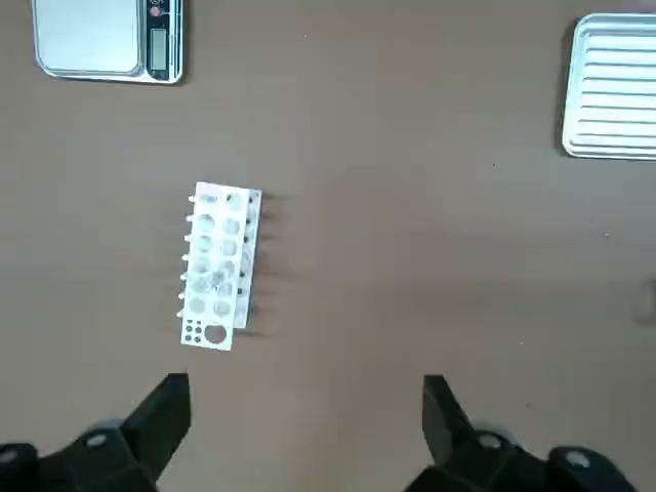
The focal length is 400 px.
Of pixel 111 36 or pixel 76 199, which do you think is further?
pixel 76 199

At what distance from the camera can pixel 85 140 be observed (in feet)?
1.970

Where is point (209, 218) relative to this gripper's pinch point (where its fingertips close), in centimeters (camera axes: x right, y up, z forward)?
(-15.0, 9.4, 36.7)

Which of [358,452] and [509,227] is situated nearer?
[509,227]

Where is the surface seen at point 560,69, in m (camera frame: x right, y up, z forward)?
(0.337, 0.267, 0.577)

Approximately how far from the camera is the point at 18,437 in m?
0.673

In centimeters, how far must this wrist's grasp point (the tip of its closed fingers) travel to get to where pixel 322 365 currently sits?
51.0

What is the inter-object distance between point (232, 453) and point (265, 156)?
0.498 meters

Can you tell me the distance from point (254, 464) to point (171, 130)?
56.3 cm

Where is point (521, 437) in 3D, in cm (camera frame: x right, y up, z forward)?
(32.1, -31.2, 66.2)

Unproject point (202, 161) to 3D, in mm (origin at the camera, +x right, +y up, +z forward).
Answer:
(-193, 137, 603)

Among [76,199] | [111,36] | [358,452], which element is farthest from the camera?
[358,452]

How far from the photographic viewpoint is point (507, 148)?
0.594m

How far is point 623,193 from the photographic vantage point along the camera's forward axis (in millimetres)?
602

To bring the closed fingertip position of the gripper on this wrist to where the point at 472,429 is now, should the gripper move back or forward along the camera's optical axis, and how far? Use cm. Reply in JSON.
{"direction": "back", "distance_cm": 5.3}

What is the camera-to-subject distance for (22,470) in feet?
0.297

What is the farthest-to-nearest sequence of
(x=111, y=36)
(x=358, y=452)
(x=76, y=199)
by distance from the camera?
(x=358, y=452) > (x=76, y=199) > (x=111, y=36)

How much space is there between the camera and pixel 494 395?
652mm

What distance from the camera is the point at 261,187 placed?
1.992 ft

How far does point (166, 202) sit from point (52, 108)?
0.714 ft

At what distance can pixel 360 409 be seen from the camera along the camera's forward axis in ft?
2.161

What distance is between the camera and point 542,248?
616 millimetres

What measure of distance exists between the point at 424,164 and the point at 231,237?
1.000 ft

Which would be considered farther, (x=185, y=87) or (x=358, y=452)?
(x=358, y=452)

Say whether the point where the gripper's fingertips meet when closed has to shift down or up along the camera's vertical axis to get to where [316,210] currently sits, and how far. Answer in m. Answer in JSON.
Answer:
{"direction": "up", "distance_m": 0.113}

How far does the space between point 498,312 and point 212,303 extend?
43.8 cm

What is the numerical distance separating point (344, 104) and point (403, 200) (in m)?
0.168
